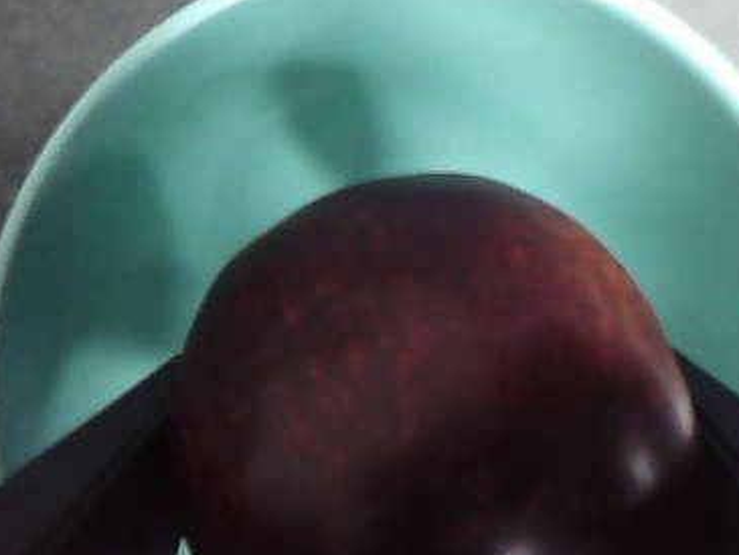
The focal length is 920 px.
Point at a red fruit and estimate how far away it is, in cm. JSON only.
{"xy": [438, 432], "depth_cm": 8.2}
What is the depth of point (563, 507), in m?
0.081
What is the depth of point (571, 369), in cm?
8.8
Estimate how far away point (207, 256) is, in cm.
16.3
